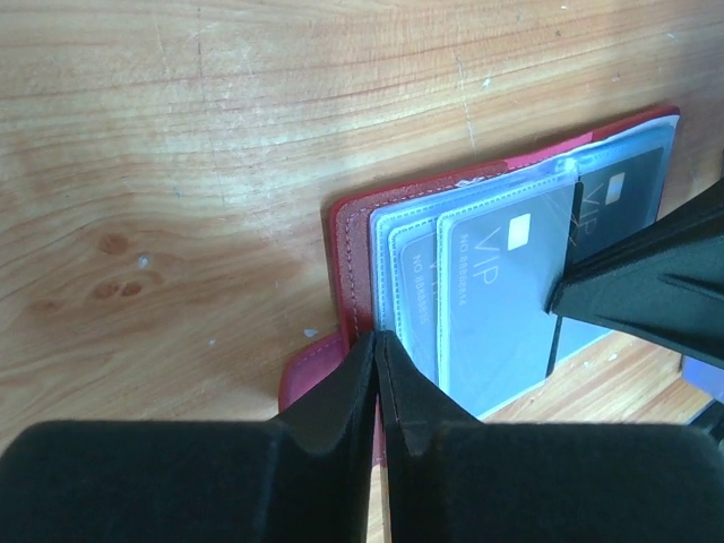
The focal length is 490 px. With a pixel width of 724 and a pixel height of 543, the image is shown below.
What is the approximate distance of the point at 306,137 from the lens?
119mm

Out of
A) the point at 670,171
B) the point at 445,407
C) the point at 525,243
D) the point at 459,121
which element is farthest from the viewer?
the point at 670,171

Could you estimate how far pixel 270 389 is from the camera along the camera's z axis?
0.143 meters

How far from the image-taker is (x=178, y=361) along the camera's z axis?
124mm

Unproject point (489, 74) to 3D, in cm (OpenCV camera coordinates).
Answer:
(3.7, -5.7, 14.1)

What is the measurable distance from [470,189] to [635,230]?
0.315 feet

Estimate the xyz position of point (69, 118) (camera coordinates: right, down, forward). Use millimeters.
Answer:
(-55, -29, 93)

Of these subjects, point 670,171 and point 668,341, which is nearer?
point 668,341

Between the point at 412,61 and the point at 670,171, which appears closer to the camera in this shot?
the point at 412,61

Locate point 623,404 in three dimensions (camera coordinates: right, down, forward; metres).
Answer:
(0.163, 0.083, 0.297)

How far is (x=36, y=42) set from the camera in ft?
0.282

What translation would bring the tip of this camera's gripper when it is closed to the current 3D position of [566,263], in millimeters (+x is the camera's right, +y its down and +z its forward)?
(72, -23, 30)

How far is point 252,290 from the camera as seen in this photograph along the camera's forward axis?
12.7 centimetres

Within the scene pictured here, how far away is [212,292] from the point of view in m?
0.121

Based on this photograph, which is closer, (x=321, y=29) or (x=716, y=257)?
(x=321, y=29)

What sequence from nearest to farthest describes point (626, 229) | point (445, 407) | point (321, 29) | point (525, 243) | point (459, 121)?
point (445, 407) < point (321, 29) < point (459, 121) < point (525, 243) < point (626, 229)

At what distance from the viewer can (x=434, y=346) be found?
0.159m

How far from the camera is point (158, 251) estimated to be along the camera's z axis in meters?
0.111

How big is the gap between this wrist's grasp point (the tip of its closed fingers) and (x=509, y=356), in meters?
0.065

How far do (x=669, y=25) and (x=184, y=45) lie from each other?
174mm

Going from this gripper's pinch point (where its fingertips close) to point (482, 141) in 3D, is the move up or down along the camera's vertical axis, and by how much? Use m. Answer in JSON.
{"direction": "up", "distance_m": 0.060}

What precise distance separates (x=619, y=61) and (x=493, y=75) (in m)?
0.061

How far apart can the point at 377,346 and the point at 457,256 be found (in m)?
0.040

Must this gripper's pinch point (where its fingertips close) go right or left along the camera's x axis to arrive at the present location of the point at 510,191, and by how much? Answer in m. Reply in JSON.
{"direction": "right", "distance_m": 0.042}

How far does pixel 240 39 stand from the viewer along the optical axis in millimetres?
103

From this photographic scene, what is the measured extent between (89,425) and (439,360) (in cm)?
13.8
